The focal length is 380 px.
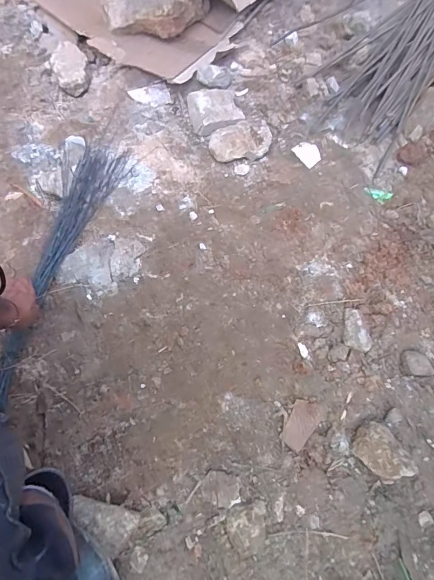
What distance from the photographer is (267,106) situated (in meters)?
0.935

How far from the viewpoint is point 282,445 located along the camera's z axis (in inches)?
23.22

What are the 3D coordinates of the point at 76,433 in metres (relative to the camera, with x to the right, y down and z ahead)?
(-0.218, 0.224, 0.604)

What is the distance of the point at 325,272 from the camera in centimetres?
75.6

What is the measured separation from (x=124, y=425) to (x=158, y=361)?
112mm

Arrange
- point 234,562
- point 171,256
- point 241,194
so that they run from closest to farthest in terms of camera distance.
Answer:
point 234,562 < point 171,256 < point 241,194

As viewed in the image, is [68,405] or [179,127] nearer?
[68,405]

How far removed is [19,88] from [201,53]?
1.576 ft

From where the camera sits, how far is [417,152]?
903 mm

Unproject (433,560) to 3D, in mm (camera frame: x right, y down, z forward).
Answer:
(301, 375, 530)

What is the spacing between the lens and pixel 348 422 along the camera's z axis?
0.622 metres

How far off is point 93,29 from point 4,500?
3.697 feet

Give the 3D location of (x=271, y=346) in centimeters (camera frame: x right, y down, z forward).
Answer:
(9.7, 10.0, 67.4)

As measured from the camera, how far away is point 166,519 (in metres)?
0.539

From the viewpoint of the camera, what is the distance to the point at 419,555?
1.750 ft

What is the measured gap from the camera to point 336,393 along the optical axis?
2.111 ft

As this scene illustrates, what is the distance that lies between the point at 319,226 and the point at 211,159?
0.290 meters

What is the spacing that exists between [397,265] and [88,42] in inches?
37.48

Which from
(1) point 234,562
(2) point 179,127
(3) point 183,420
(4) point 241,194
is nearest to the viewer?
(1) point 234,562

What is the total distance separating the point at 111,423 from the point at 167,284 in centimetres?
25.3

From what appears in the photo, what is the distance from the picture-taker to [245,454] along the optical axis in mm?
581

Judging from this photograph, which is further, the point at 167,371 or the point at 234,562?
the point at 167,371

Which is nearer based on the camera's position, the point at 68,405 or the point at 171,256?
the point at 68,405
